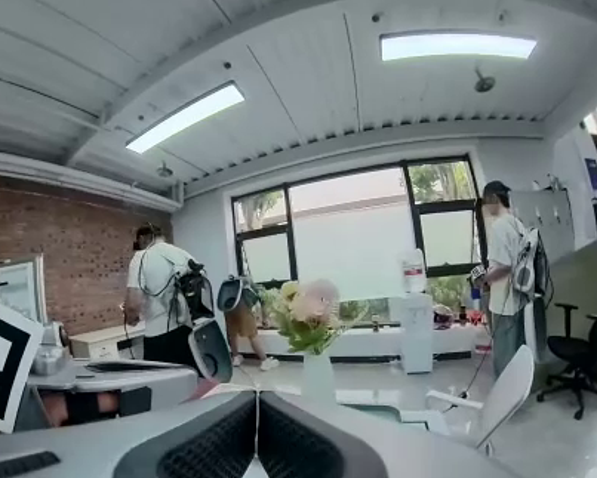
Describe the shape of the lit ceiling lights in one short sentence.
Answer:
The ceiling lights are long and rectangular.
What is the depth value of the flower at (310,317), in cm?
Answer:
Approximately 39 cm
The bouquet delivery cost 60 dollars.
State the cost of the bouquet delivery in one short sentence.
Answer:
The bouquet delivery cost 60 dollars.
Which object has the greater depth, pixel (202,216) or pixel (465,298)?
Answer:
Pixel (202,216)
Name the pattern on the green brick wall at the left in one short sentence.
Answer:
The brick wall at the left is reddish-brown, not green.
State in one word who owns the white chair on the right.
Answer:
Unknown
